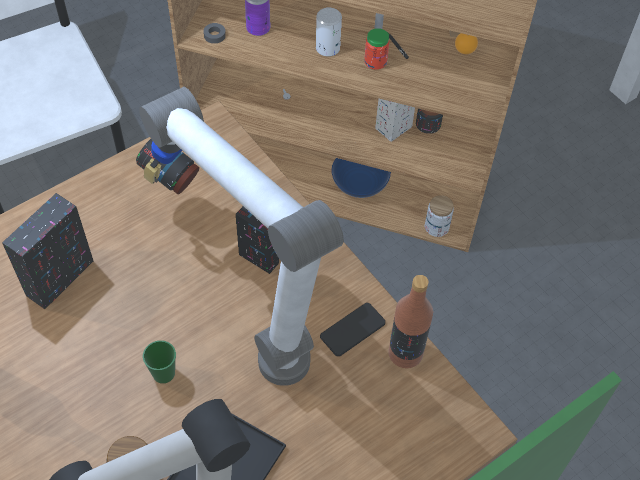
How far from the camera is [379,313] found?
220.8 cm

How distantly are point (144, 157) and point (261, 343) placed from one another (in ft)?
1.59

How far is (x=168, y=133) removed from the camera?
6.059 ft

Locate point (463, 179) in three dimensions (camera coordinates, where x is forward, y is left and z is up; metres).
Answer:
(2.820, -0.408, 0.172)

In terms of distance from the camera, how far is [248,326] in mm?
2183

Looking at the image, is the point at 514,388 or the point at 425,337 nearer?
the point at 425,337

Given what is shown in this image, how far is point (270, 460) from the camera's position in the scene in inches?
79.20

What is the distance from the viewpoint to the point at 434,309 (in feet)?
9.63

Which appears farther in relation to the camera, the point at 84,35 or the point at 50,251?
the point at 84,35

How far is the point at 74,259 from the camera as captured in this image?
2.19 meters

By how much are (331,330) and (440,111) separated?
725 mm

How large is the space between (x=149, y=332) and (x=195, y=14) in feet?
3.31

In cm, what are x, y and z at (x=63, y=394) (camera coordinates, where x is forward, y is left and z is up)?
(208.4, 53.9, -32.5)

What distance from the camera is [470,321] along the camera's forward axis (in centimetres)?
291.6

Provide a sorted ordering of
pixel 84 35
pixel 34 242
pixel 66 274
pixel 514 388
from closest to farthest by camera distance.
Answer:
pixel 34 242 < pixel 66 274 < pixel 514 388 < pixel 84 35

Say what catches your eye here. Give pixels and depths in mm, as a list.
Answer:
- box (49,250): 2085 mm
- bottle (411,325): 1978 mm

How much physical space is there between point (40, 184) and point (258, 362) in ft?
4.48

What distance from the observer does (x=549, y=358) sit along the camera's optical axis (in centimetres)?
285.5
